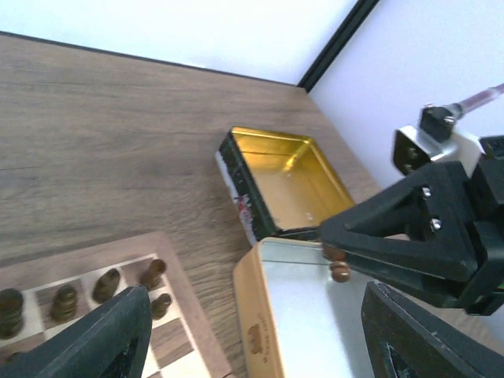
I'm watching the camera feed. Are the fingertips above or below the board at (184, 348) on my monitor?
The fingertips appear above the board at (184, 348) in the picture.
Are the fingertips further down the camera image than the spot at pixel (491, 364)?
No.
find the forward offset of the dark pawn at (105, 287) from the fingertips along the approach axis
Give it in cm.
About 9.8 centimetres.
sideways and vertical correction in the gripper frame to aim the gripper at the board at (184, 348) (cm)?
It's 5.8 centimetres to the left and 14.8 centimetres down.
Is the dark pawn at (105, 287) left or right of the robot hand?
Left, I think.
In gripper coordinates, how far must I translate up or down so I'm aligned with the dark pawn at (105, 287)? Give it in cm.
Move the gripper 8.3 centimetres down.
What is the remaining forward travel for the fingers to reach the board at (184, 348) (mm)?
It's 100 millimetres.
